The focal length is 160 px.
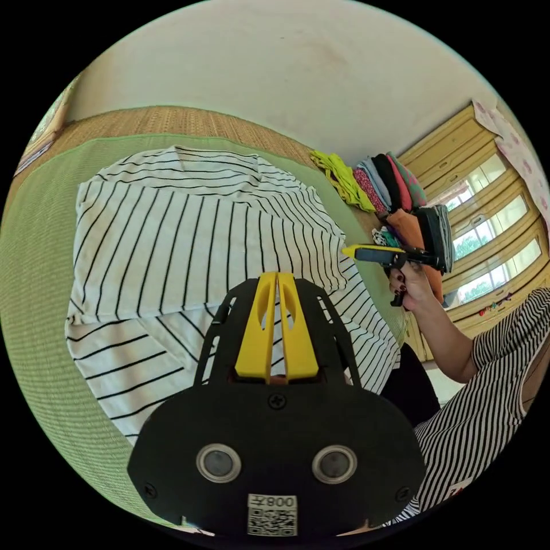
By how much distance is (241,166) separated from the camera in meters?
0.34

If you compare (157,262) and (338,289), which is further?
(338,289)

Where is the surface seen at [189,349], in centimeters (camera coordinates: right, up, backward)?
(-10.6, -8.4, -16.7)

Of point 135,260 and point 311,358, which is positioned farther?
point 135,260

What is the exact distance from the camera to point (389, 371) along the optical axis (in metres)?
0.36

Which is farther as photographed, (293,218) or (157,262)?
(293,218)

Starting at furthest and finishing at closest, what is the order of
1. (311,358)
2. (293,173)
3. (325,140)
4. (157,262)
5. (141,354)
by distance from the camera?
(325,140) → (293,173) → (157,262) → (141,354) → (311,358)

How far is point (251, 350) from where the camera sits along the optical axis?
0.230 ft

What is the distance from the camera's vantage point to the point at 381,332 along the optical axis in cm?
40.1

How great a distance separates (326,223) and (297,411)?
45.4cm

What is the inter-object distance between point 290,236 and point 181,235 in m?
0.21

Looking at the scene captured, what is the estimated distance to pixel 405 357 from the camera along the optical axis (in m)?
0.42

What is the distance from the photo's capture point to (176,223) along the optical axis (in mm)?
210

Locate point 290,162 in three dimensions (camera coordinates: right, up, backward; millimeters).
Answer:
(54, 454, -526)

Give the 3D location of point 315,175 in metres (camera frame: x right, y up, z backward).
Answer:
(0.168, 0.455, -0.602)

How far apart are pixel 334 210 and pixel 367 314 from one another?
385 millimetres

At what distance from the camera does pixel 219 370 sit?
0.06 metres

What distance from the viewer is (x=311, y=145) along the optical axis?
2.528ft

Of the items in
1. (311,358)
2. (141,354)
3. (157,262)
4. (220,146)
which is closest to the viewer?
(311,358)

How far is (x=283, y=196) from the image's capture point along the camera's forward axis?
381mm

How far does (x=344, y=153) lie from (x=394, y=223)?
0.72 meters

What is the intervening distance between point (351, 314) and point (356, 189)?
0.66 meters

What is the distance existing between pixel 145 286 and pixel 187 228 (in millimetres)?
106
